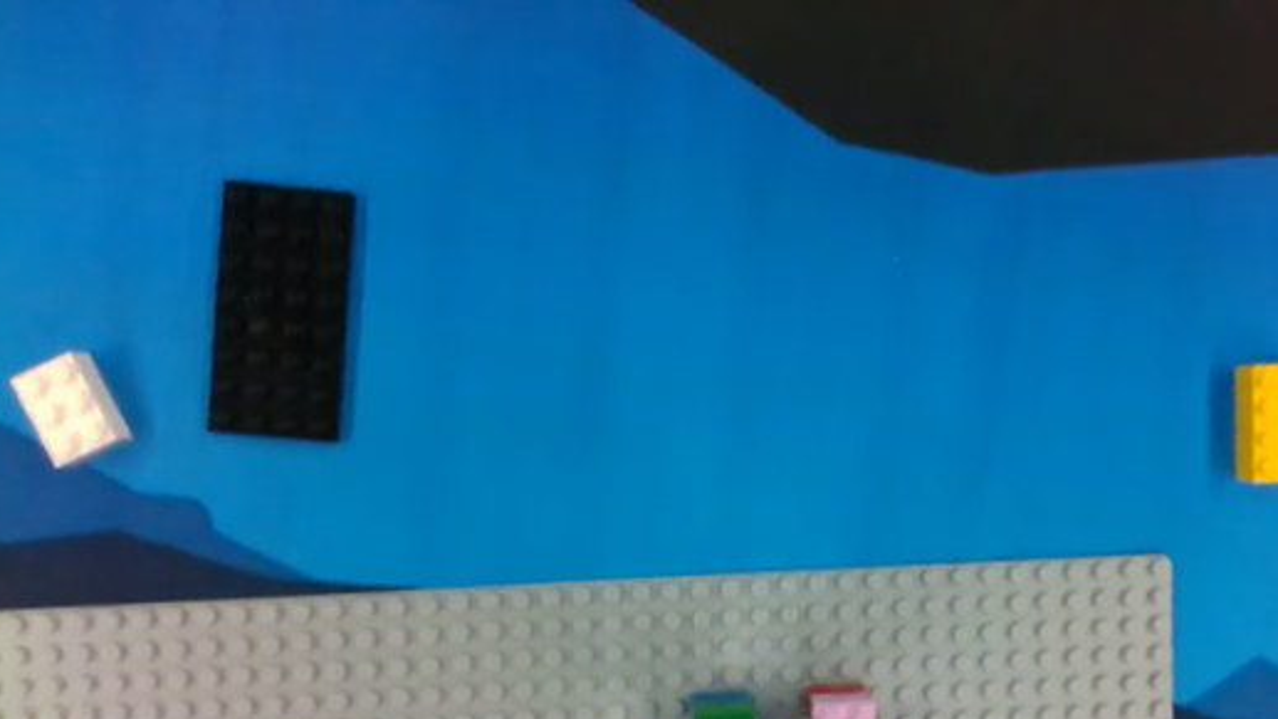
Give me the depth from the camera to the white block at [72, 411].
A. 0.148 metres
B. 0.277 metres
B
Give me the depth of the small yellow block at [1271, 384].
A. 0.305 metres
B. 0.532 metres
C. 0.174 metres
A
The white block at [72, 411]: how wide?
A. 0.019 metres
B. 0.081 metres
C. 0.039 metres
A
